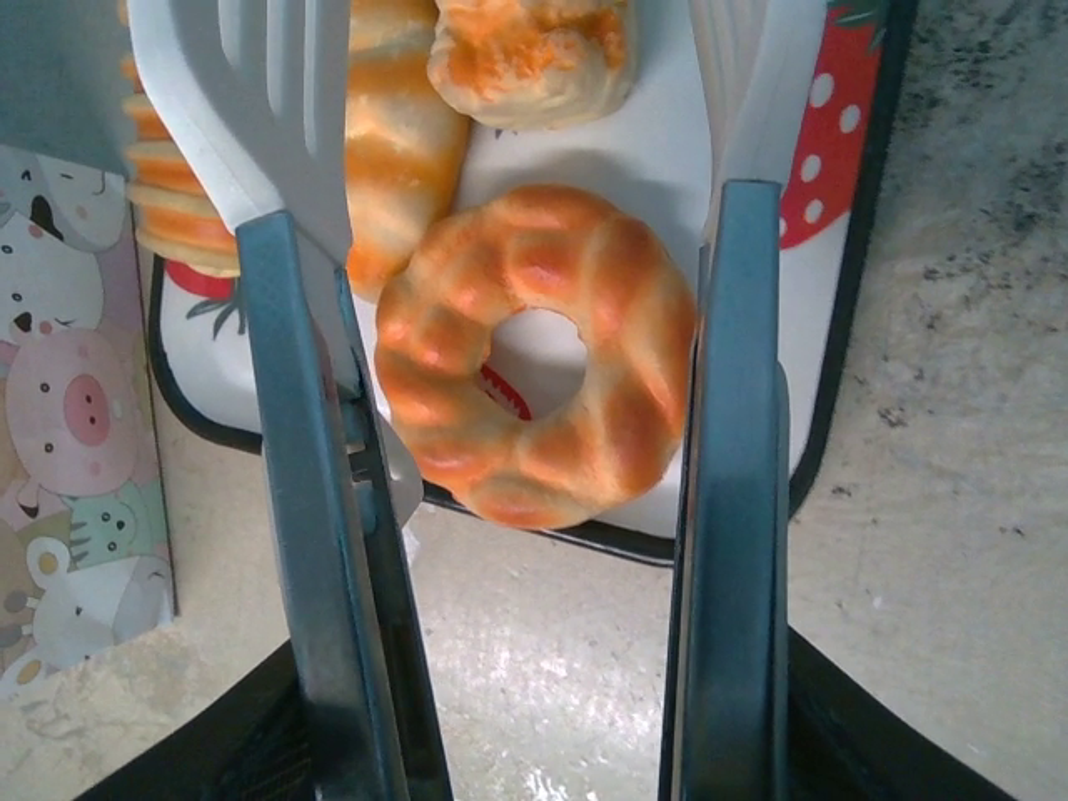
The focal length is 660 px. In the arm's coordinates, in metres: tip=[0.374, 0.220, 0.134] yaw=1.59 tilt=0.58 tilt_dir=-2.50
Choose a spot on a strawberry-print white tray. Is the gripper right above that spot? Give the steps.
Strawberry-print white tray: at (668, 167)
Going straight down, the gripper lands at: (683, 491)
Gap right in the picture: about -0.004 m
Gap up in the picture: about 0.102 m
Picture right, in the arm's axes = (cos(yaw), sin(yaw)) = (cos(1.59), sin(1.59)) = (-0.019, 1.000)
Picture up, in the arm's axes = (-sin(yaw), cos(yaw)) = (-1.000, -0.019)
Move = gap right * picture right + gap up * picture up = -0.004 * (-0.019, 1.000) + 0.102 * (-1.000, -0.019) = (-0.102, -0.006) m
New position = tip + move = (0.374, 0.220) + (-0.102, -0.006) = (0.272, 0.214) m
Distance to move = sqrt((-0.102)^2 + (-0.006)^2) = 0.102 m
Lined up (within 0.02 m)? 0.102 >= 0.02, so no
